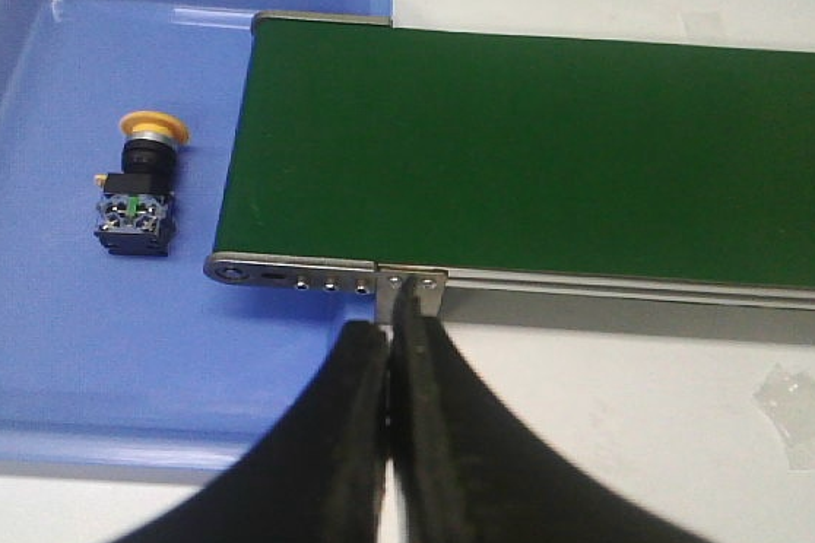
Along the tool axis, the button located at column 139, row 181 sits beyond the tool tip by two hundred seventy-three millimetres.
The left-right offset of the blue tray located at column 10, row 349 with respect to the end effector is one hundred ninety millimetres to the left.
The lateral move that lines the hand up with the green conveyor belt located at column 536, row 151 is seventy-nine millimetres to the right.
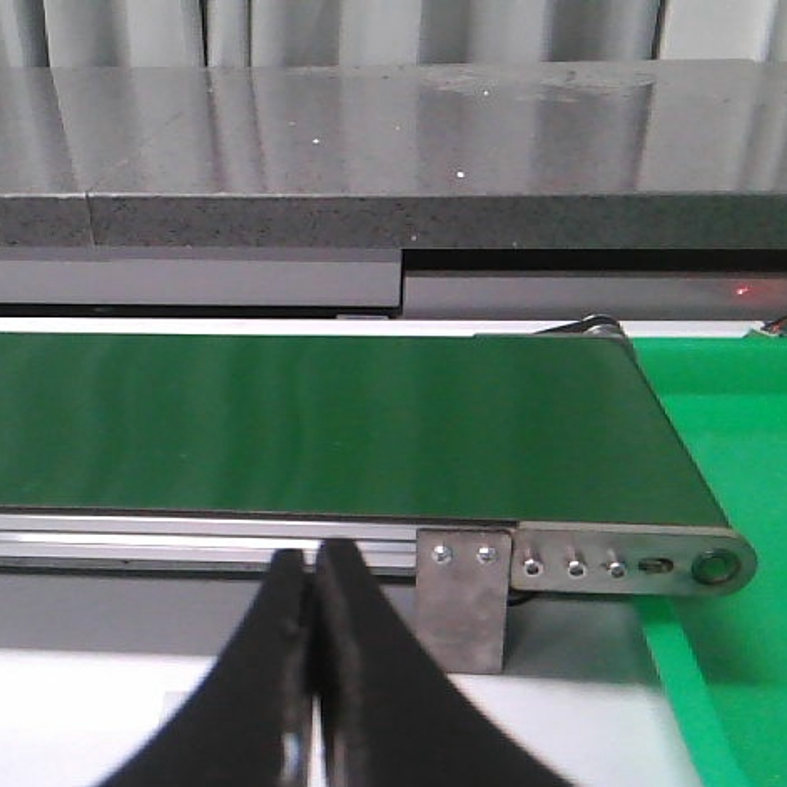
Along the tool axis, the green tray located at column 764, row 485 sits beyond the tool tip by two hundred sixty-two millimetres.
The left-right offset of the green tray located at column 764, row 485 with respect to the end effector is two hundred twenty-three millimetres to the right.
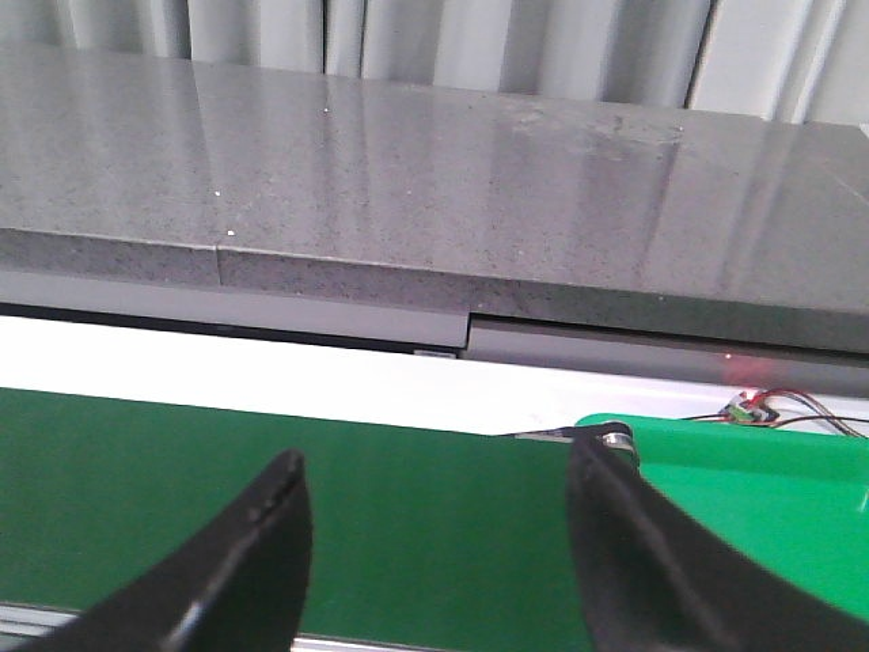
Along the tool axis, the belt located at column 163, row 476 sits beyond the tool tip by two hundred thirty-one millimetres.
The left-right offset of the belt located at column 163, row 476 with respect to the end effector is one hundred fifty-six millimetres to the left.
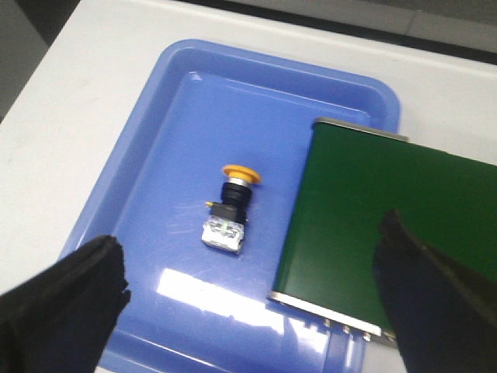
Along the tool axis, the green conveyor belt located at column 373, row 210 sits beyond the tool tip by one hundred seventy-seven millimetres.
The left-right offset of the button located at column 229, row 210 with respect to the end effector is fourteen millimetres to the left.
